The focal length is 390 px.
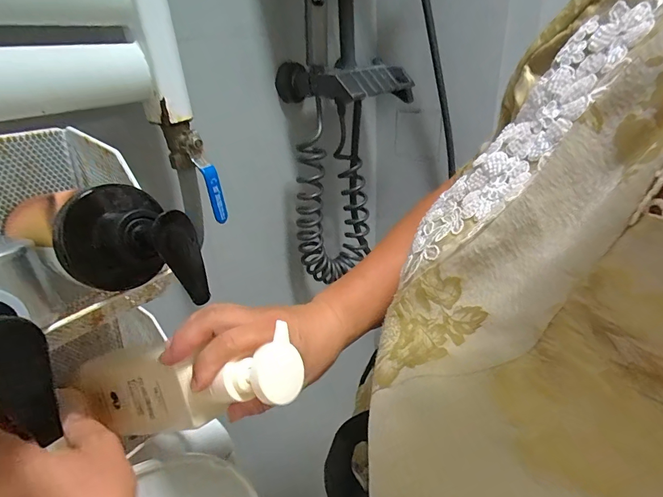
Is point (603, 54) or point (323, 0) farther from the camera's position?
point (323, 0)

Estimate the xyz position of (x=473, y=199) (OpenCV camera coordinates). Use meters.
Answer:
(0.087, -0.030, 0.237)

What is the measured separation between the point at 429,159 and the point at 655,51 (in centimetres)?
78.2

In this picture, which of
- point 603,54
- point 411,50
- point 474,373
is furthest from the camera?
point 411,50

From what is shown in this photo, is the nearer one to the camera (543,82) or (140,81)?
(543,82)

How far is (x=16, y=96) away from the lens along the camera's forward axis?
301 mm

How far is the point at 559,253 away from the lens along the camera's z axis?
0.165 meters

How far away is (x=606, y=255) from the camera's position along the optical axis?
0.144 meters

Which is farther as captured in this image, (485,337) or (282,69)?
(282,69)

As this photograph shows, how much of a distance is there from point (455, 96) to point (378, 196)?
286 mm

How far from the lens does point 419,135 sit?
0.881m

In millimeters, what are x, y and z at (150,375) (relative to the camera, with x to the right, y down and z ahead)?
(-150, 105, 322)

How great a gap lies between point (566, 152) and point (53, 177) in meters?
0.382

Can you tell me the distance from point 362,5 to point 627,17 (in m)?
0.666

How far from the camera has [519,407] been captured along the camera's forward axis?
152mm

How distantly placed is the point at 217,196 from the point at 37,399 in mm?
297

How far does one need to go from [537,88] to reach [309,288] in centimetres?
59.7

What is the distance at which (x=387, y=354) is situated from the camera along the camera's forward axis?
0.724ft

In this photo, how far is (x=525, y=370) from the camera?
6.29 inches

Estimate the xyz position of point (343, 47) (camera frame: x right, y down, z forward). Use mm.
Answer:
(20, -333, 641)

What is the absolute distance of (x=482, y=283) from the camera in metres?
0.202

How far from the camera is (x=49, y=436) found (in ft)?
0.520

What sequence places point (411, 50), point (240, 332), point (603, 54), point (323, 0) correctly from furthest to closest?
1. point (411, 50)
2. point (323, 0)
3. point (240, 332)
4. point (603, 54)
